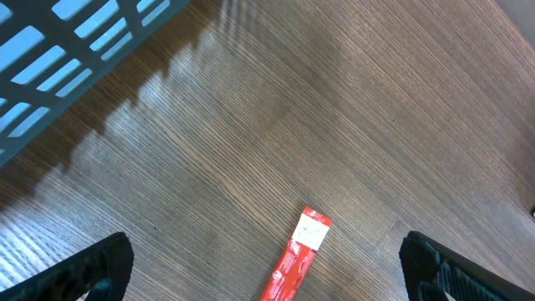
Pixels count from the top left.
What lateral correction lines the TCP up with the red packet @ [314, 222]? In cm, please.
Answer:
right 4.4
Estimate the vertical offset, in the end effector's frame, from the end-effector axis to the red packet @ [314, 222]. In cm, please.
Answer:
down 10.1
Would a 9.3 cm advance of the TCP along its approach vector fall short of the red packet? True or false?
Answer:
True.
